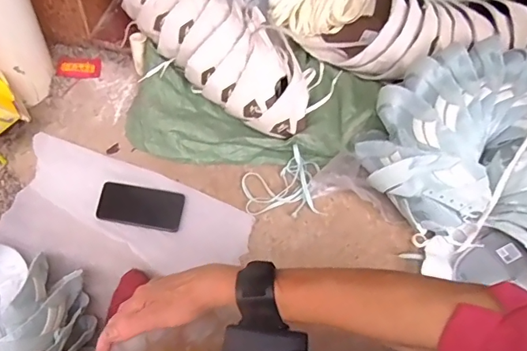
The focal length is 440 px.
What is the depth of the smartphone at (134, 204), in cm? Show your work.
Edge pixels: (99, 198), (183, 213)
Actual size parallel to the image plane ≈ 16.0 cm
Apparent size = √((183 − 99)² + (213 − 198)²) = 85 px
Distance from the camera = focal length × actual size / apparent size = 440 × 16.0 / 85 = 82.8 cm
